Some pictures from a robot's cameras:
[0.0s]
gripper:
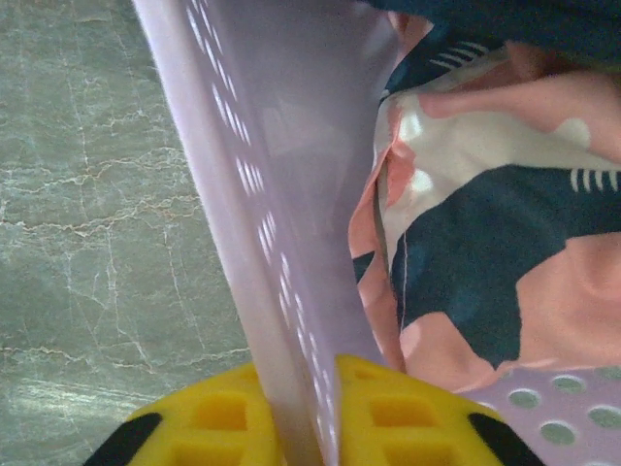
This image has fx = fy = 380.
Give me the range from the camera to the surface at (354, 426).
0.06 m

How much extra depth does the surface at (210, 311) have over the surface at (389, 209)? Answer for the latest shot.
0.04 m

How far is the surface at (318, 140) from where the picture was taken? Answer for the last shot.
0.14 m

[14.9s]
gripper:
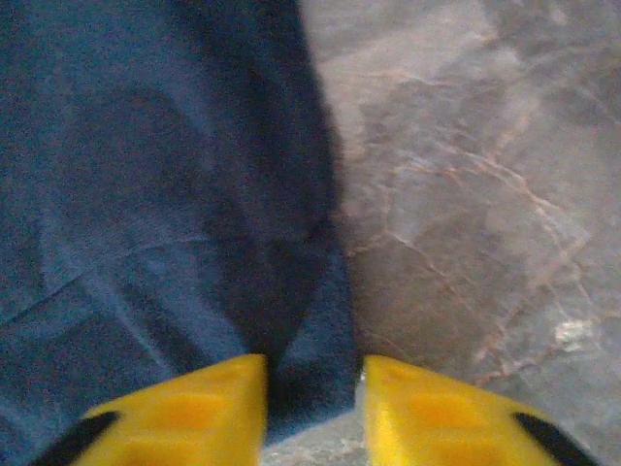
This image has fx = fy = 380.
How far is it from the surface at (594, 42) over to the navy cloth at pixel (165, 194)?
0.09 m

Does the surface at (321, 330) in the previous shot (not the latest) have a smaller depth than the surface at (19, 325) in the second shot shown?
no

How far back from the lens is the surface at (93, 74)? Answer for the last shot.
0.09 m

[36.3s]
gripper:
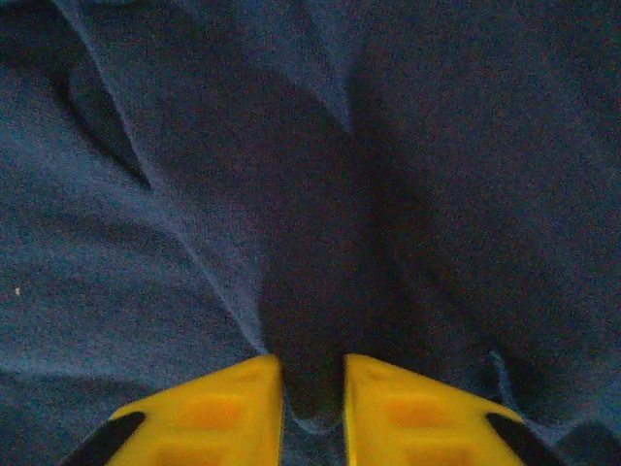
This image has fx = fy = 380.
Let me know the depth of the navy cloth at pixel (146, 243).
0.10 m

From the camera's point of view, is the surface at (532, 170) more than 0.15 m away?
no

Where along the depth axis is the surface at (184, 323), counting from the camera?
0.10 m

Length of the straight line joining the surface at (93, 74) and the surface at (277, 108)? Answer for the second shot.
0.05 m

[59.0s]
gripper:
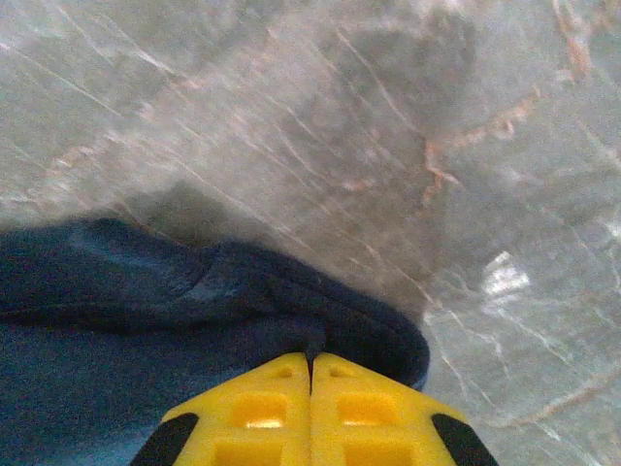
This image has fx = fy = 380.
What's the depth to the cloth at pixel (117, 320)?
0.11 m

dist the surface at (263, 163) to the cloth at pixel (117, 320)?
0.06 m

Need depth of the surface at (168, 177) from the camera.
0.09 m

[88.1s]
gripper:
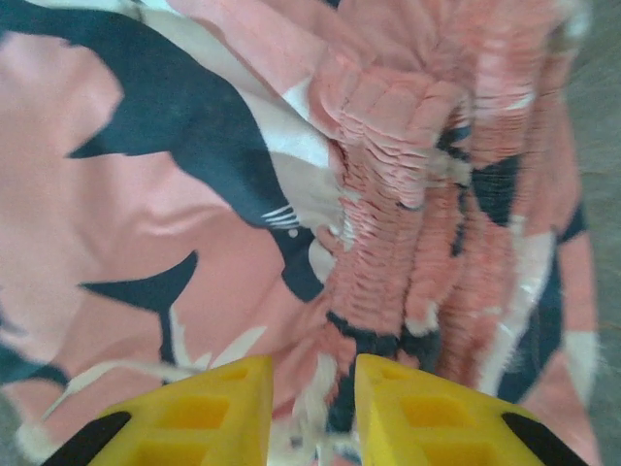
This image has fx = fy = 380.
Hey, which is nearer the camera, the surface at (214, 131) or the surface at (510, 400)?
the surface at (214, 131)

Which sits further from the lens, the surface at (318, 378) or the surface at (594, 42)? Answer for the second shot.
the surface at (318, 378)

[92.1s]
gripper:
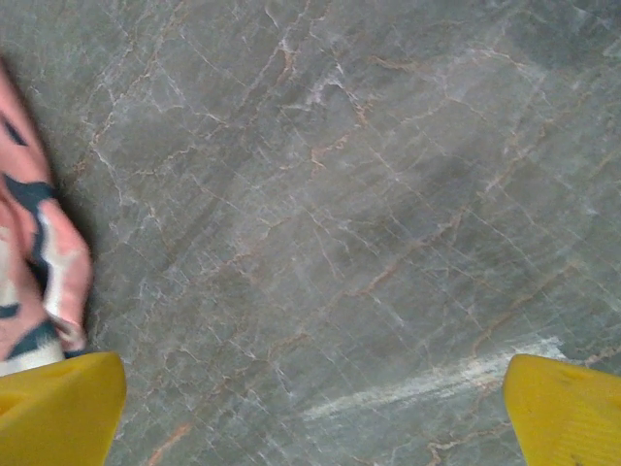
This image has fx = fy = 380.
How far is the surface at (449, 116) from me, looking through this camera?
0.17 m

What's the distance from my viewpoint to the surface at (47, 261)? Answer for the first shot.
0.14 m

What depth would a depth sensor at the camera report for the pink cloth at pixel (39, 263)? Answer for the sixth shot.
0.24 m

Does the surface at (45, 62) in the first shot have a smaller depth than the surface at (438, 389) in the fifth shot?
no

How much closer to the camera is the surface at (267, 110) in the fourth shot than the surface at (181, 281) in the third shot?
0.02 m

